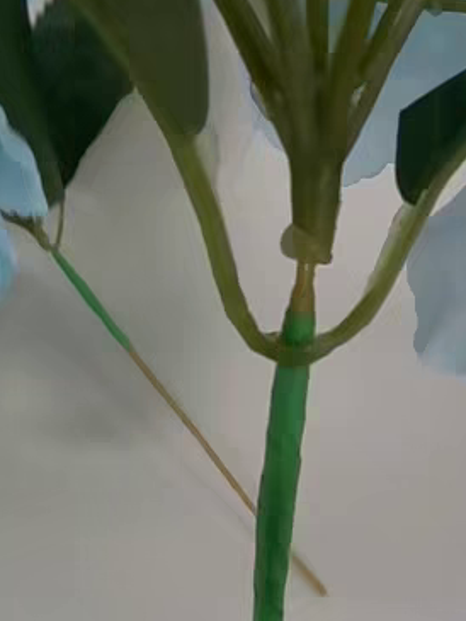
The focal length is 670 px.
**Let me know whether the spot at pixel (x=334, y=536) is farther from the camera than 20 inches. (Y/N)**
N.

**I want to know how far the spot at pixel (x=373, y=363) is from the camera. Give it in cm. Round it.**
28 centimetres.

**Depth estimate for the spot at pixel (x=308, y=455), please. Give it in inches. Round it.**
Maybe 11 inches.

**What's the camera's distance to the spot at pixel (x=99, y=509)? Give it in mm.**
Roughly 287 millimetres.

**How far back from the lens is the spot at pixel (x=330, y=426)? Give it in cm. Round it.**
I'd say 28 centimetres.

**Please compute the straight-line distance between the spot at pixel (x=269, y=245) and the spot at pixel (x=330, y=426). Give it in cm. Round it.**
It comes to 8 centimetres.

